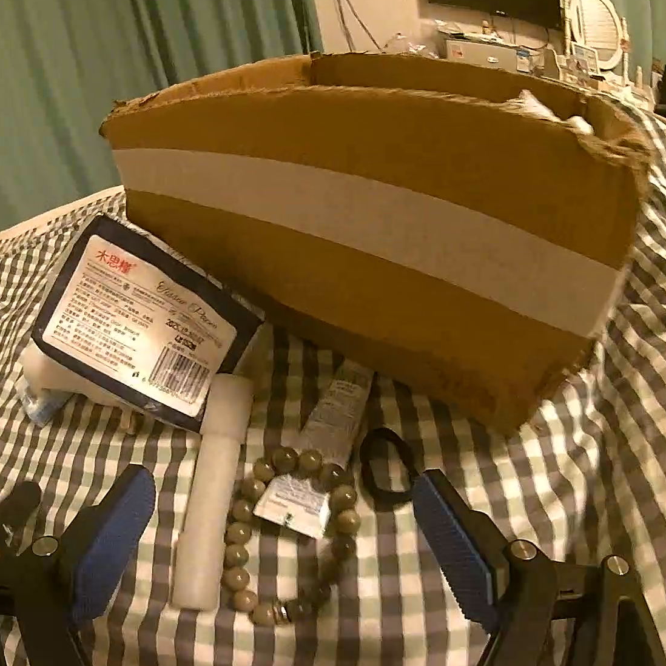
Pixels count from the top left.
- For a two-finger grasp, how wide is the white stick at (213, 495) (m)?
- Close to 0.021 meters.
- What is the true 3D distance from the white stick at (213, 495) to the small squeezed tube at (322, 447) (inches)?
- Just about 2.3 inches.
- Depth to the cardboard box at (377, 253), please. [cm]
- Depth: 13.4 centimeters.
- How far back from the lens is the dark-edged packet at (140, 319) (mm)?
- About 200 millimeters.
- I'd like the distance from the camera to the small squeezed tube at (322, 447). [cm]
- Depth: 18.5 centimeters.
